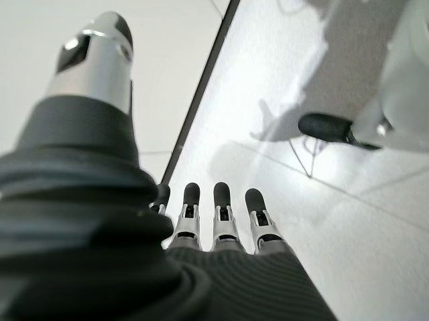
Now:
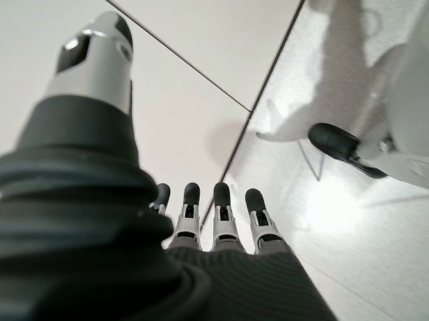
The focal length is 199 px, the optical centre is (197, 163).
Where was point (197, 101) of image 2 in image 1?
out of view
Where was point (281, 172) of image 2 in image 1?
[252, 81]
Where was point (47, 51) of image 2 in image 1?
out of view
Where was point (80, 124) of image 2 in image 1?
on the gripper
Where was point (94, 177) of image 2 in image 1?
on the gripper
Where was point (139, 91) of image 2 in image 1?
out of view
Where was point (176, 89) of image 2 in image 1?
out of view
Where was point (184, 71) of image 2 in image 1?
out of view
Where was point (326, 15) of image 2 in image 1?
out of view
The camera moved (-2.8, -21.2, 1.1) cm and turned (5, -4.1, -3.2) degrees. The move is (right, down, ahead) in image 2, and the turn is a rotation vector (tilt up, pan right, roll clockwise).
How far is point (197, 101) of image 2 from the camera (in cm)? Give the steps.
In image 1: out of view, so can't triangulate
Depth by eye ≈ 34.0 cm
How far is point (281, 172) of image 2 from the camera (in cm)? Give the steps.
In image 1: (252, 81)
Lens distortion: small
Without the rotation = (252, 81) rotated by (-5, 4.1, 3.2) degrees = (270, 103)
Shift in y = 103 − 172 = -69 px
Pixels from centre = 103 − 163 = -60 px
Depth = (focal length × move down − pixels from centre × move ahead) ÷ shift = (199 × (-21.2) − (-60) × 1.1) ÷ (-69) = (-4218.8 − (-66)) ÷ (-69) = -4152.8 ÷ (-69) = 60.2 cm
